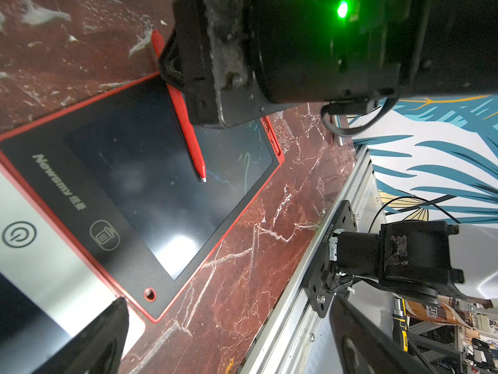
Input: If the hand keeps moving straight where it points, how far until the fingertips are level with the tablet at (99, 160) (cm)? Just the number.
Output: 6.8
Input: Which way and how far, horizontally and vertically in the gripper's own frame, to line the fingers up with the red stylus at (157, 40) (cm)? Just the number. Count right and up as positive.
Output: [-5.9, 11.0]
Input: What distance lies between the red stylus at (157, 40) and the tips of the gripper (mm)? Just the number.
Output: 190
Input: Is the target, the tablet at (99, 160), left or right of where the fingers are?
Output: left
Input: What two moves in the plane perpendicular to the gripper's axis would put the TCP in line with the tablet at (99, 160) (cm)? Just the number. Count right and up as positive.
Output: [-8.5, 4.0]
